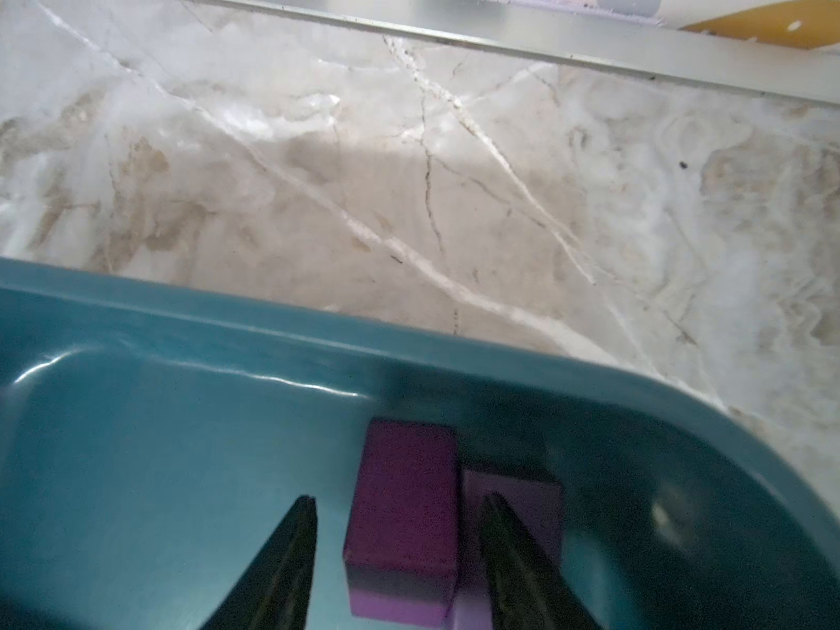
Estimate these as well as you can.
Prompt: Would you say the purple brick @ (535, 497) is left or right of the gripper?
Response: right

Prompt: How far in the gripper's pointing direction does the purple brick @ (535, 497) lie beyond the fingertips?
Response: about 0.3 inches

